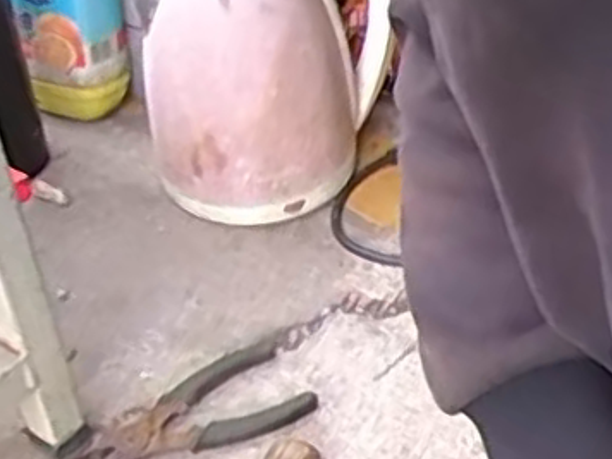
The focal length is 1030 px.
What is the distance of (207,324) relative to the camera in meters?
0.719

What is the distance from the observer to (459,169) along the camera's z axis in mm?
386

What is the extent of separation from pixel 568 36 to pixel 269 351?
49.6cm

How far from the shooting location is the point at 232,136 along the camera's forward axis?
29.56 inches

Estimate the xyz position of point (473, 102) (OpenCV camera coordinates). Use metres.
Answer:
(0.042, -0.032, 0.255)

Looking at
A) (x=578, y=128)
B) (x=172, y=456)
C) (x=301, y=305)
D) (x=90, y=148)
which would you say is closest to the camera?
(x=578, y=128)

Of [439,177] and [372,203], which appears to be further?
[372,203]

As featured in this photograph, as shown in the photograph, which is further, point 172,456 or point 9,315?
point 172,456

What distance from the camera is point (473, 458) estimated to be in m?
0.623

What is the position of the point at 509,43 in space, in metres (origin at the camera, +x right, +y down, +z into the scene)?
(0.046, -0.042, 0.228)

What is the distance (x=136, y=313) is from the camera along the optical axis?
72.6 cm

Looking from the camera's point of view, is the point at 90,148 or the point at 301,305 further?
the point at 90,148

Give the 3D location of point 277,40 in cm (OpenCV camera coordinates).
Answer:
(-2.0, -13.4, 72.6)

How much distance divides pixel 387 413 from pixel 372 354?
0.172 feet

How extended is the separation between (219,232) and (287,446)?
237mm

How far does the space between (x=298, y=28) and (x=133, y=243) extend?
0.691 ft

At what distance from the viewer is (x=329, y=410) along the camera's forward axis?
653 mm

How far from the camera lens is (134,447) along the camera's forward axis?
624mm

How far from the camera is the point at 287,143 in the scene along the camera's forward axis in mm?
768

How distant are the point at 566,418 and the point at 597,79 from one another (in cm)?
16.8

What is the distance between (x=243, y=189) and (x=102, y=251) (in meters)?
0.117

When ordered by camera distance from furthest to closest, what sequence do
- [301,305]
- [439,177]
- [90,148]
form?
[90,148], [301,305], [439,177]

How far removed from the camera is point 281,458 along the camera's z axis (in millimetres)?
600
